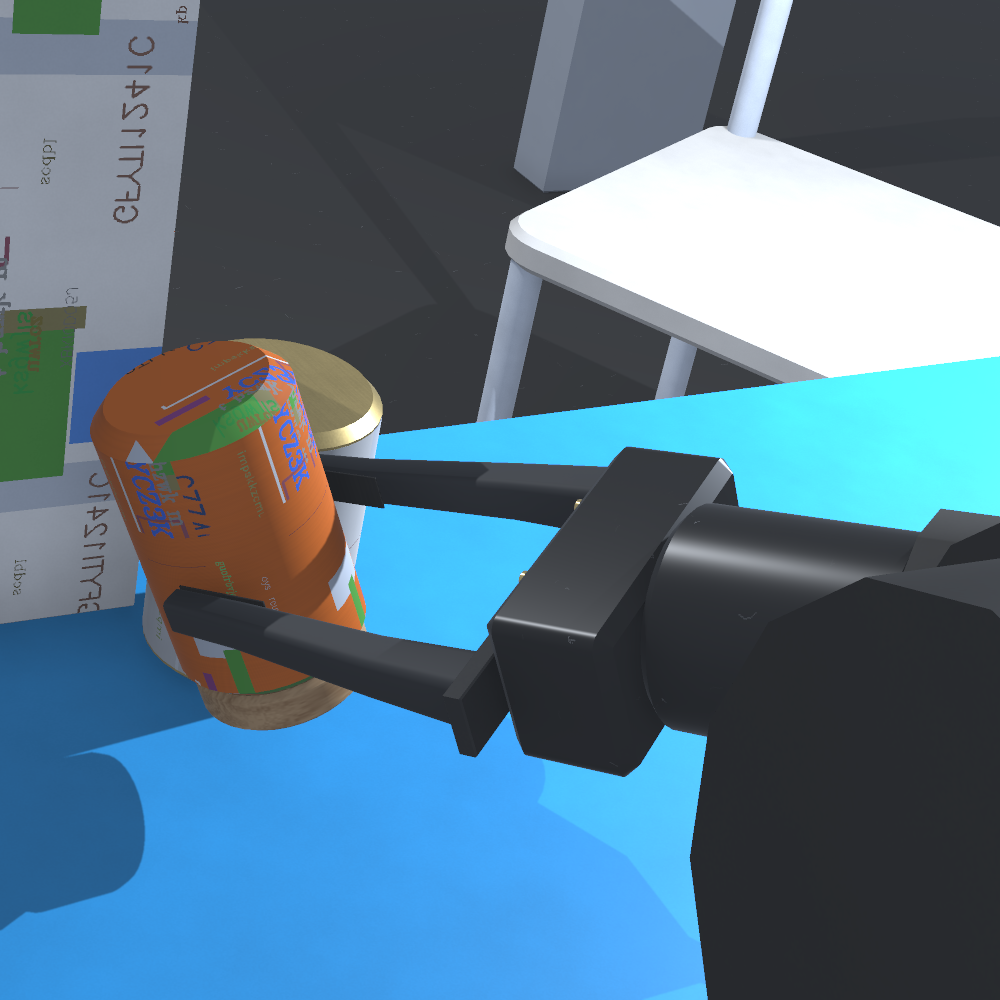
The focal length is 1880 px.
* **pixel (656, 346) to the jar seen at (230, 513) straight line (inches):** 74.5
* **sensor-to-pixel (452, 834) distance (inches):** 25.0
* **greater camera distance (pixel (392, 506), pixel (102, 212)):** pixel (392, 506)
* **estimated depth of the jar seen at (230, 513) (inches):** 21.8
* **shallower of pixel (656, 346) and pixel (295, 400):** pixel (295, 400)
